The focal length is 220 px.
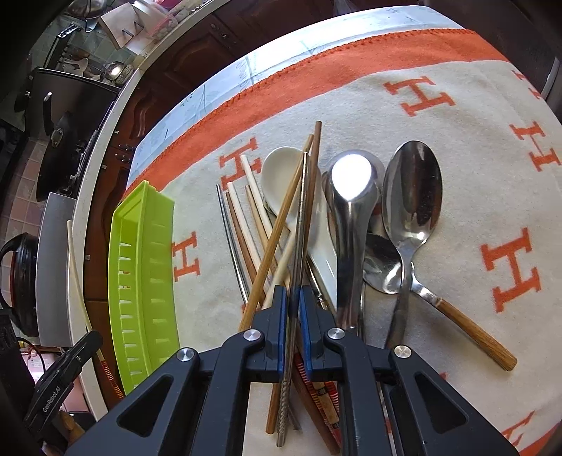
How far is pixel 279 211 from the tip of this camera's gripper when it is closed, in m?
0.056

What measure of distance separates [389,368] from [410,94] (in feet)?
0.625

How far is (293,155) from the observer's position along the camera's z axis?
136 mm

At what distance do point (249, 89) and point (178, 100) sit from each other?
0.754 m

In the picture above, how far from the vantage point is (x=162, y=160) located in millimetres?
274

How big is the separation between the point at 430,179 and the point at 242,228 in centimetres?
14.1

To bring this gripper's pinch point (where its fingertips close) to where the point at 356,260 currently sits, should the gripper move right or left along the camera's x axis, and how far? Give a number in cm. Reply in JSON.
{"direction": "right", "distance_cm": 3.5}

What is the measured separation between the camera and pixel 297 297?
11.7 centimetres

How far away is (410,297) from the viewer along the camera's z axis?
0.363 ft

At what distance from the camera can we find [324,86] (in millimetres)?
166

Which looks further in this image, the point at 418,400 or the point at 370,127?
the point at 370,127

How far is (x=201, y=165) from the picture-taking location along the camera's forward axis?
22.0cm

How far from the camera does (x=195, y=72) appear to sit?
0.599m

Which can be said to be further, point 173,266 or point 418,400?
point 173,266

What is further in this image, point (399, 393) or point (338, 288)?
point (338, 288)

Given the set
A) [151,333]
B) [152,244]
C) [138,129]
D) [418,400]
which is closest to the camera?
[418,400]

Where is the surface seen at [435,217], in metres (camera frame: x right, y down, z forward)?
(0.085, -0.014, 0.106)

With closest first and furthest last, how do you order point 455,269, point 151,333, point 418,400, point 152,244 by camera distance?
point 418,400, point 455,269, point 151,333, point 152,244

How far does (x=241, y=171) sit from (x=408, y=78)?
18.1cm

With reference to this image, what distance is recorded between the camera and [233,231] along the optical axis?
0.590 feet

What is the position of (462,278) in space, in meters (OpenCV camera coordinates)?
(0.103, 0.023, 0.098)

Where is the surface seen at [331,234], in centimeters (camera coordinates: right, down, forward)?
(2.6, -0.4, 13.6)

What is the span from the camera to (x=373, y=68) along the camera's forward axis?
5.71 inches

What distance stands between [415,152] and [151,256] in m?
0.243

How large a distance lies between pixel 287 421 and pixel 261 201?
180 mm

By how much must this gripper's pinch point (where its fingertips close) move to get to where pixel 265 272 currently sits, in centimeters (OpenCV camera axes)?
(-1.7, -1.7, 0.6)

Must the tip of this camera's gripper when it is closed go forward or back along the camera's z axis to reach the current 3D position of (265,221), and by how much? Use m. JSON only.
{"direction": "forward", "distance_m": 0.033}
